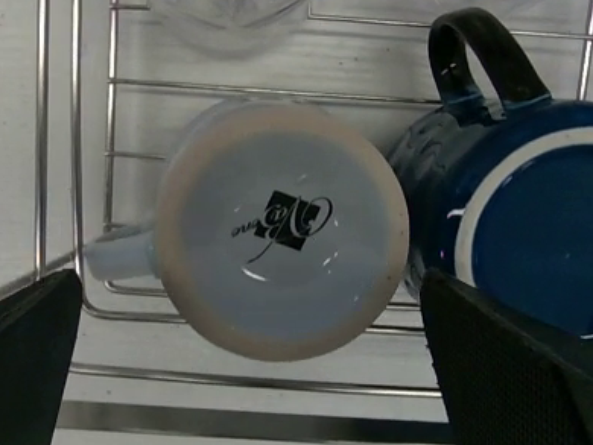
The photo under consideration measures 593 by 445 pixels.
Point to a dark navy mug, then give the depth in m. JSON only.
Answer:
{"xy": [583, 228], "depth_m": 0.170}

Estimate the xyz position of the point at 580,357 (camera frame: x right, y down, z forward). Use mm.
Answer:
(42, 20, 92)

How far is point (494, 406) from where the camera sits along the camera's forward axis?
4.23 inches

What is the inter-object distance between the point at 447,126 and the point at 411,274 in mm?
53

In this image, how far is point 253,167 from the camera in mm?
150

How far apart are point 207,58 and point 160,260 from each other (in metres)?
0.14

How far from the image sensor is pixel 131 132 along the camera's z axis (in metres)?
0.26

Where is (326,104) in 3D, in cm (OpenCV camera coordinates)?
(1.3, -5.3, 26.6)

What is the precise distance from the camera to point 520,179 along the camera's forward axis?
0.17 m

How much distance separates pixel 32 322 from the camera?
0.11 metres

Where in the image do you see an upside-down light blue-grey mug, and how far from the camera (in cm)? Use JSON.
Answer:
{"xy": [279, 228], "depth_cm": 15.4}

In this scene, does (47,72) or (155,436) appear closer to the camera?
(47,72)

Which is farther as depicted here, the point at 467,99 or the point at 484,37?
the point at 467,99

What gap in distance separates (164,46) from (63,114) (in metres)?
0.06

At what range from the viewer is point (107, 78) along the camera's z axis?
0.840 ft

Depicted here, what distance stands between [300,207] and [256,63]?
0.13 metres

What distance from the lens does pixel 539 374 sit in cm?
9.1

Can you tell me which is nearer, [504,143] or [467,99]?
[504,143]

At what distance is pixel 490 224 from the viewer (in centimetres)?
16.7
